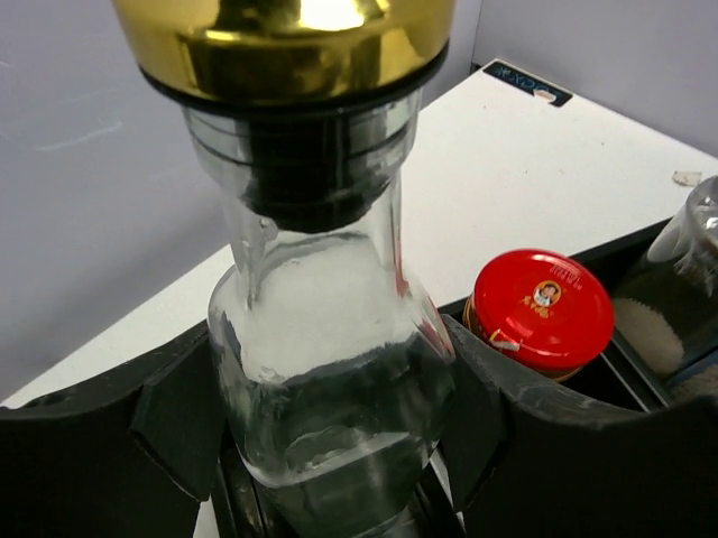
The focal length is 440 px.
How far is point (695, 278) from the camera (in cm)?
22.4
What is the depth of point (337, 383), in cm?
9.9
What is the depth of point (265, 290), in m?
0.086
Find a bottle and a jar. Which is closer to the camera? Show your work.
Bottle: pixel (332, 344), depth ≈ 9.5 cm
Jar: pixel (536, 305), depth ≈ 20.9 cm
Compare the depths: 9.5 < 20.9
Closer to the camera: bottle
